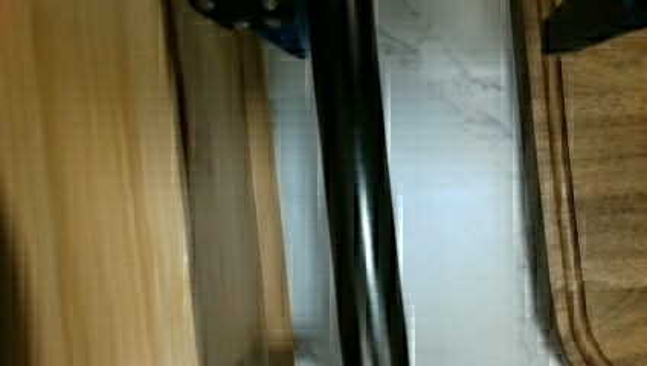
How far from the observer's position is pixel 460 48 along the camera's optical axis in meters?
0.229

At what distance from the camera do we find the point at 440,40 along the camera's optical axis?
0.230 m

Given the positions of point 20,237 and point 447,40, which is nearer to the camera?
point 20,237

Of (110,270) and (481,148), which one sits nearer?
(110,270)

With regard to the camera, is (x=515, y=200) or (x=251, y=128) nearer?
(x=251, y=128)

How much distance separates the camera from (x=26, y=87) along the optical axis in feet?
0.355

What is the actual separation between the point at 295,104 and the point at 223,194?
0.087m

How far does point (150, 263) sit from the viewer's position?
0.349 ft

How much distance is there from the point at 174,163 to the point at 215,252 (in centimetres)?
3.9

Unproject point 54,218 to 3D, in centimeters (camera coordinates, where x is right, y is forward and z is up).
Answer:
(-6.3, 10.8, -0.9)

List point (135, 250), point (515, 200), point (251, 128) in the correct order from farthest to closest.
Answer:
point (515, 200) > point (251, 128) > point (135, 250)

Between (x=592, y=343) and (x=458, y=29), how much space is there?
15.7cm

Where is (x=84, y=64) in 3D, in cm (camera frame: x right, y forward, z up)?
(-5.6, 10.8, 2.6)

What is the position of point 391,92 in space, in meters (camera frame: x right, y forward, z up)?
(0.030, 0.233, 0.042)

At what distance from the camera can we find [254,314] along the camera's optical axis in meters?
0.180

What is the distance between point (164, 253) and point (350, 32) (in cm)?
8.6

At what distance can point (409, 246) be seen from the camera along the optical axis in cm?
23.1

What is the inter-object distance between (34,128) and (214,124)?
0.196ft

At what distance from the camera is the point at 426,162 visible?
0.758ft

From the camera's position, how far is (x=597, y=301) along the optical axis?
21.0 cm

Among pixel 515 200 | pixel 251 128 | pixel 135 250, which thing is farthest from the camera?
pixel 515 200

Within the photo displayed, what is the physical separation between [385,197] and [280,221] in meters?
0.092

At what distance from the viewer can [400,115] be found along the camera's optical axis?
232 millimetres
